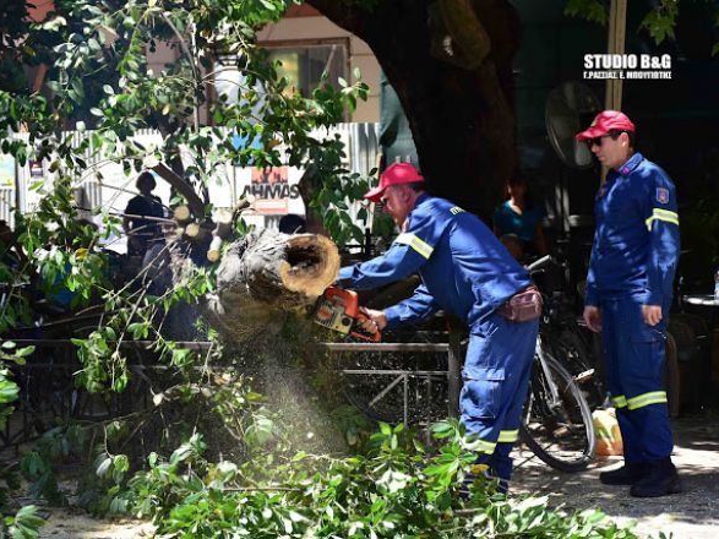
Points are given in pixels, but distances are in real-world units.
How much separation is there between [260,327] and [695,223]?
25.5ft

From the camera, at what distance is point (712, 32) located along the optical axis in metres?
20.3

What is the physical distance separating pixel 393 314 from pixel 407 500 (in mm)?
2790

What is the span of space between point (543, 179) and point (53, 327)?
365 inches

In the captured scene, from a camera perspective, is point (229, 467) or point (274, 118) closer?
point (229, 467)

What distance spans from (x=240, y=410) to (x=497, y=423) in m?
1.53

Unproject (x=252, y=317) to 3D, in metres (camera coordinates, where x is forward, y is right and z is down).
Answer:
(10.55, -0.53, 0.24)

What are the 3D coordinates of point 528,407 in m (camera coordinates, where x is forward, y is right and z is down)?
(13.16, 1.05, 0.85)

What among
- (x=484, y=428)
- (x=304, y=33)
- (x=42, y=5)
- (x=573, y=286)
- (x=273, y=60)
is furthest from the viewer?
(x=304, y=33)

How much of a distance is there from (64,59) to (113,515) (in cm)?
285

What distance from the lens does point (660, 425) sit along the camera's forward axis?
38.5 feet

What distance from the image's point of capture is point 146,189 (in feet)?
65.4

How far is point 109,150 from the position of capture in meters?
11.0

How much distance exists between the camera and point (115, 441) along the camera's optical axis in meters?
11.0

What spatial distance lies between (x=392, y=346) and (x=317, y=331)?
0.43 m

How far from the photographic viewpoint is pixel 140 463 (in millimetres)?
11209

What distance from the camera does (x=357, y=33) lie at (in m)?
17.3

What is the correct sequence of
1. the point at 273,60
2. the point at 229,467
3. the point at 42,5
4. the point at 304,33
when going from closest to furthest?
the point at 229,467 < the point at 273,60 < the point at 42,5 < the point at 304,33

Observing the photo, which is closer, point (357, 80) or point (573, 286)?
point (357, 80)

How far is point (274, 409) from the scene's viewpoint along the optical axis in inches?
433

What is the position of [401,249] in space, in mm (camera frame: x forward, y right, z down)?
(10079, 198, -96)

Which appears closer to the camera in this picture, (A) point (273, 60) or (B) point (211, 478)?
(B) point (211, 478)

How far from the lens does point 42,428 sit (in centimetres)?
1223
